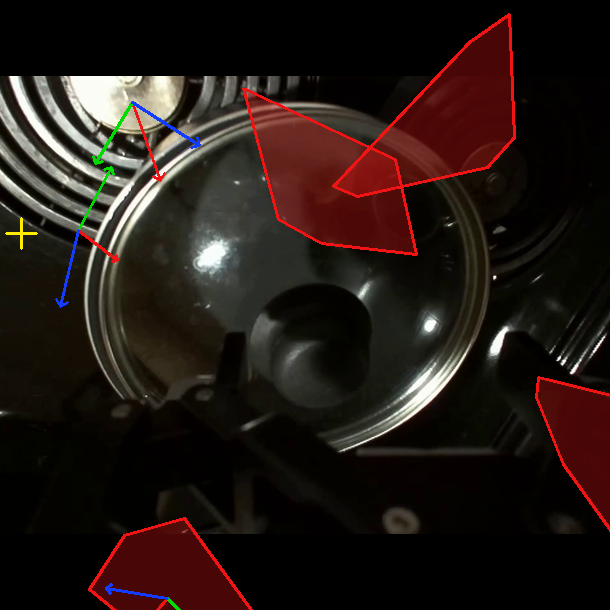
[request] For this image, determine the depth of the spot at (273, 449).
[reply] 3.5 inches
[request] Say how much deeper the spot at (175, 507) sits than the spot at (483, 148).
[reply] 3.3 inches
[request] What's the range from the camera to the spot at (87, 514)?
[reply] 3.0 inches
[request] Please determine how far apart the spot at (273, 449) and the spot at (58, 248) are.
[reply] 9.9 inches
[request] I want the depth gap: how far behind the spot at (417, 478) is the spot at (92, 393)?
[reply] 9.5 inches
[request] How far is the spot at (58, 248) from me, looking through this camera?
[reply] 11.1 inches
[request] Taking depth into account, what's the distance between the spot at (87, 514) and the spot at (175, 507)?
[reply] 13.8 inches
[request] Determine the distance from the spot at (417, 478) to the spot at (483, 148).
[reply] 10.8 inches
